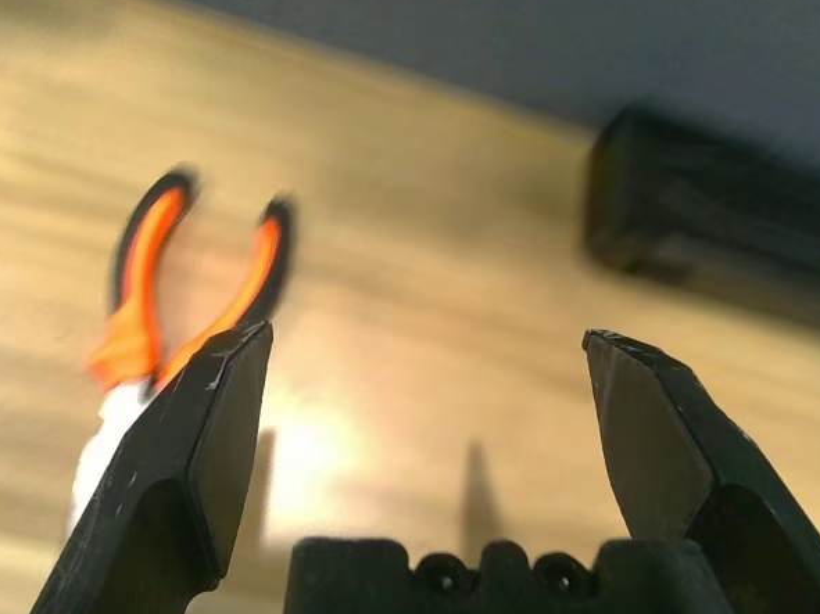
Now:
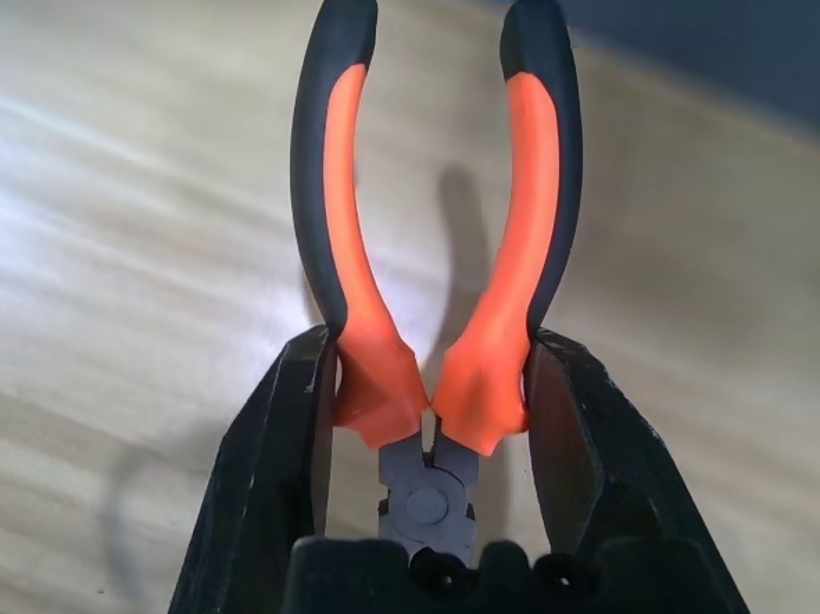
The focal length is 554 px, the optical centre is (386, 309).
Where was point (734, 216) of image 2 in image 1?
[444, 178]
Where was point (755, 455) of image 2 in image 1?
[470, 333]
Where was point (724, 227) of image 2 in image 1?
[437, 185]
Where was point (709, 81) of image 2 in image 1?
[418, 94]
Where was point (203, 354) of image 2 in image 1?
[23, 285]
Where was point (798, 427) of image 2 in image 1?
[501, 312]
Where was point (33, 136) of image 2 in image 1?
out of view
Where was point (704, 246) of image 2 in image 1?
[423, 197]
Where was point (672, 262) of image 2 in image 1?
[399, 208]
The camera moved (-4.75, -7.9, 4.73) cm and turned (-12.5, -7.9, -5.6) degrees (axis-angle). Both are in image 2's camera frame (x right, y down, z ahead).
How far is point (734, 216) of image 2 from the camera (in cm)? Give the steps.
Same point in image 1: (444, 178)
Lens distortion: small
With the camera's turn undone = (444, 178) rotated by (12.5, 7.9, 5.6) degrees = (551, 47)
Parallax in x = 551 - 734 = -183 px
Pixels from centre = 551 - 386 = 165 px
Depth = (focal length × move right - pixels from centre × move ahead) / parallax = (554 × (-4.75) - 165 × 4.73) / (-183) = (-2631.5 - 780.45) / (-183) = -3411.95 / (-183) = 18.6 cm
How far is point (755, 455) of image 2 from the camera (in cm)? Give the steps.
Same point in image 1: (470, 333)
Lens distortion: small
With the camera's turn undone = (470, 333) rotated by (12.5, 7.9, 5.6) degrees = (555, 222)
Parallax in y = 222 - 455 = -233 px
Pixels from centre = 222 - 309 = -87 px
Depth = (focal length × move down - pixels from centre × move ahead) / parallax = (554 × (-7.9) - (-87) × 4.73) / (-233) = (-4376.6 - (-411.51)) / (-233) = -3965.09 / (-233) = 17.0 cm
